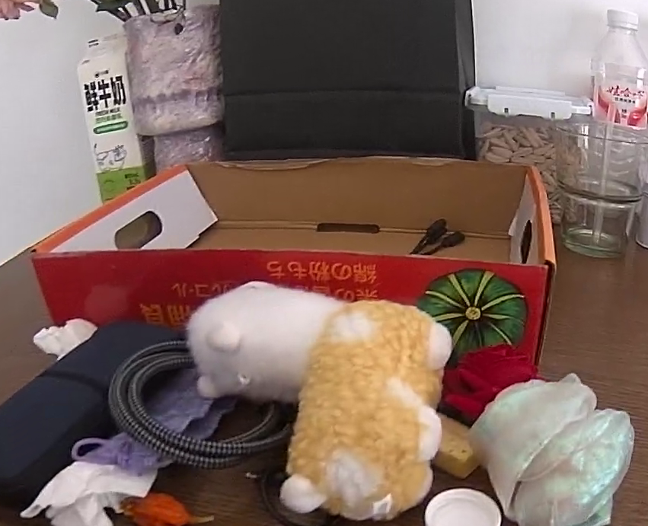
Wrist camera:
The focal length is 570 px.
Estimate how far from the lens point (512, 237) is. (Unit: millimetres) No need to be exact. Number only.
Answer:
471
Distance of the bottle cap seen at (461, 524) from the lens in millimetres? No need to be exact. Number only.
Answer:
197
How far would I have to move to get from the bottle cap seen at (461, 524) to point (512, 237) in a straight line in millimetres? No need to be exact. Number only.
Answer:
320
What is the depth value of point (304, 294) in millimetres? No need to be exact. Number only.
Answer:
263
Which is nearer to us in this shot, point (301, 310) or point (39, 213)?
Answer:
point (301, 310)
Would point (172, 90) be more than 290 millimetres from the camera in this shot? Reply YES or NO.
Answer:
YES
